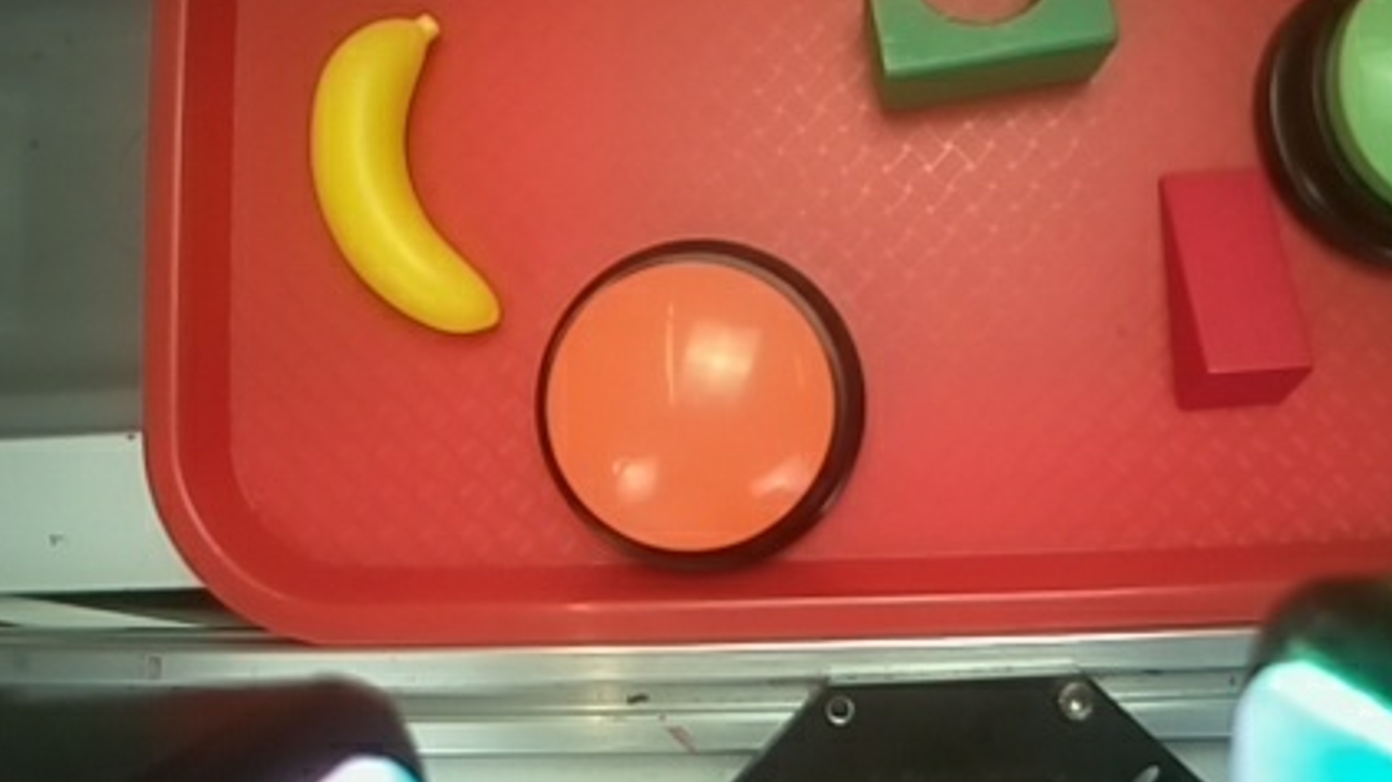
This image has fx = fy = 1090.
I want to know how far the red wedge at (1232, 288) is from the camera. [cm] 29.0 centimetres
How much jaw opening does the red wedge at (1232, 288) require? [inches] 1.3 inches
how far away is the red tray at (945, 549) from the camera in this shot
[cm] 29.6 centimetres
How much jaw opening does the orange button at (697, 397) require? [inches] 3.1 inches
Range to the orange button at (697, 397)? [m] 0.264 metres
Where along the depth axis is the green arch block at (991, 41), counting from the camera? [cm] 28.6 centimetres
